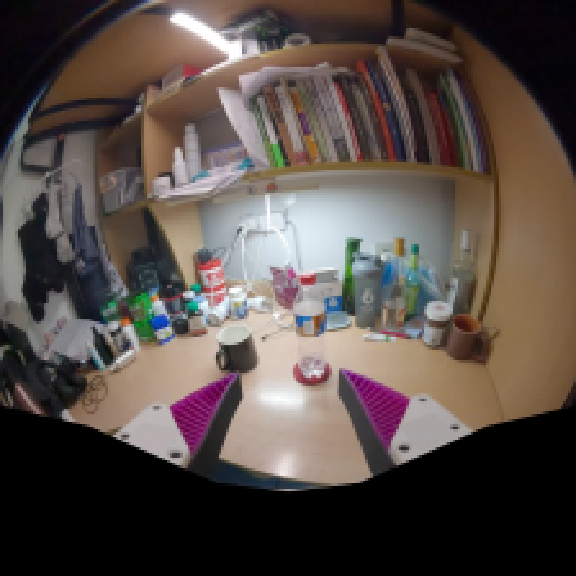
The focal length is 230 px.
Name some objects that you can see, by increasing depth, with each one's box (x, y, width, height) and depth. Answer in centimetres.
book: [293, 77, 36, 85], 39.9 cm
book: [303, 77, 36, 85], 40.3 cm
clear plastic bottle: [293, 273, 34, 108], 40.4 cm
brown mug: [447, 314, 44, 49], 43.0 cm
book: [311, 75, 39, 87], 43.8 cm
book: [260, 85, 36, 80], 45.1 cm
book: [275, 82, 34, 83], 45.3 cm
book: [288, 80, 33, 85], 46.3 cm
clear glass bottle: [447, 229, 29, 85], 51.0 cm
black mug: [216, 324, 41, 49], 52.5 cm
white plastic bottle: [185, 123, 16, 57], 59.7 cm
green glass bottle: [404, 244, 15, 75], 60.8 cm
green glass bottle: [342, 237, 21, 77], 67.8 cm

